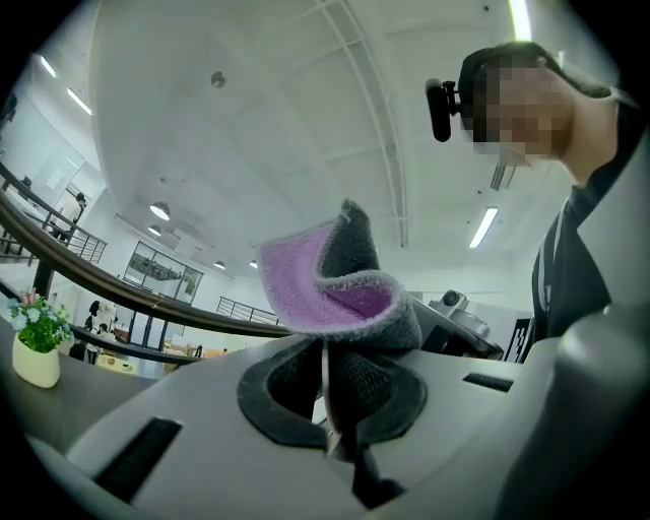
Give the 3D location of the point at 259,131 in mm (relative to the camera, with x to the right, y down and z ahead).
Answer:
(-1147, -2194, 2133)

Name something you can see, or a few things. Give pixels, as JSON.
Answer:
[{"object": "plate", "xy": [325, 385]}, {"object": "cloth", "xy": [335, 289]}]

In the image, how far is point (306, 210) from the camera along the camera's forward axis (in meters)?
3.871

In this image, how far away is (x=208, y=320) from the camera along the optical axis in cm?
55.8

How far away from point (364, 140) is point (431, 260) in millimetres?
3288

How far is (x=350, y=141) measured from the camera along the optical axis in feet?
6.898

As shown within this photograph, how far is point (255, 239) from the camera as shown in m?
5.468

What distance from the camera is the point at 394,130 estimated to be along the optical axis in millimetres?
1535

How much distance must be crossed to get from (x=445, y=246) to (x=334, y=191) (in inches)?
128.72

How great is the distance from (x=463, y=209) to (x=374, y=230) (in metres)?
2.159

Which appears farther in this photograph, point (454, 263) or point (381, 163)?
point (454, 263)

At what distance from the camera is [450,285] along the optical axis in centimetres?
314.0

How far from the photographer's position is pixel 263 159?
2693 millimetres

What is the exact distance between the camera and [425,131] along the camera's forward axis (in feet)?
5.147

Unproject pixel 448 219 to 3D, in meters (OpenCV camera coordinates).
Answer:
(2.740, -0.818, 2.839)

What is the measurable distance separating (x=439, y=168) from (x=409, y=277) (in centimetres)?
265.2

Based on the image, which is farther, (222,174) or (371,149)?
(222,174)

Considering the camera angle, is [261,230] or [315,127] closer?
[315,127]
